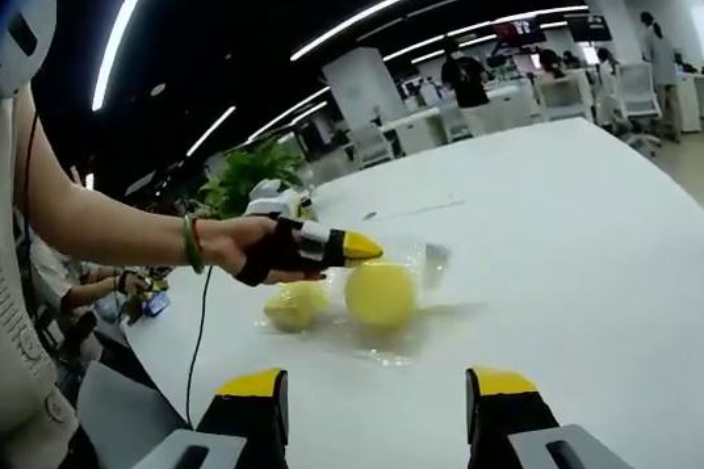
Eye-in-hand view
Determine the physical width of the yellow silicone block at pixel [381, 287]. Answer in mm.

82

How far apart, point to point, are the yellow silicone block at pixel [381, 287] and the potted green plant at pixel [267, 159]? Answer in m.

0.749

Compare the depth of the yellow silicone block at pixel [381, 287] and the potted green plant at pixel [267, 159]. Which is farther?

potted green plant

